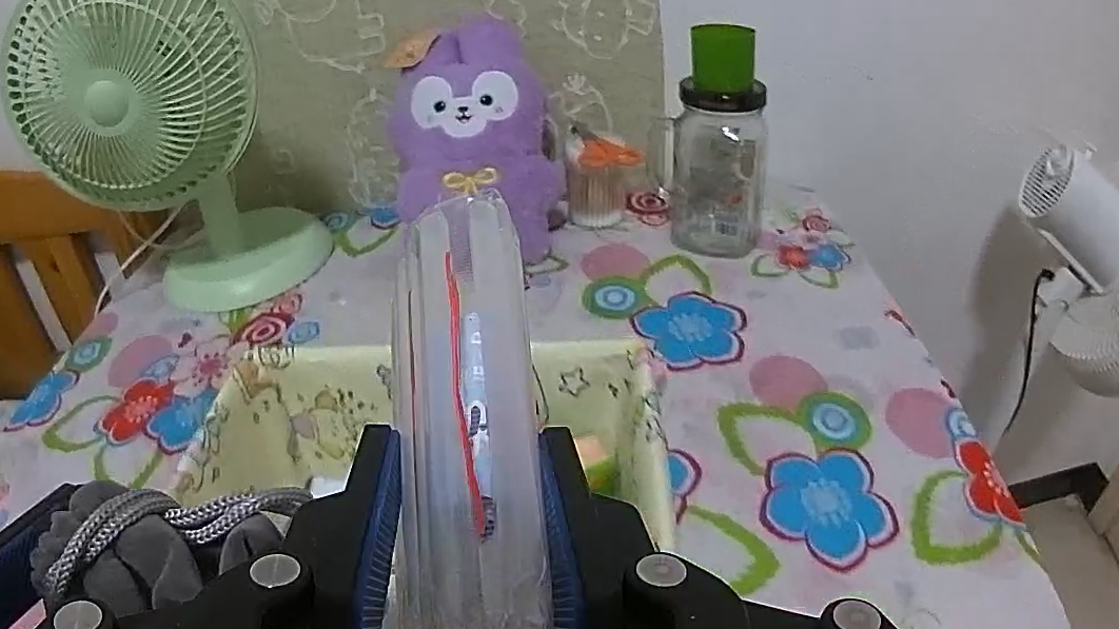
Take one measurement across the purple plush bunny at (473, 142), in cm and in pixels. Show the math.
Actual span: about 12.5 cm
Opposite edges: (396, 152), (542, 134)
Apparent span = sqrt((542 - 396)^2 + (152 - 134)^2) = 147 px
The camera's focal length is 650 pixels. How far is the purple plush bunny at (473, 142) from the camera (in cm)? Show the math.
Depth = focal length * actual span / apparent span = 650 * 12.5 / 147 = 55.3 cm
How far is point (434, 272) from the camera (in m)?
0.134
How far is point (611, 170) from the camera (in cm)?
55.4
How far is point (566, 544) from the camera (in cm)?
8.7
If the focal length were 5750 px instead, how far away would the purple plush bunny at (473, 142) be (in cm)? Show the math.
Depth = focal length * actual span / apparent span = 5750 * 12.5 / 147 = 488.9 cm
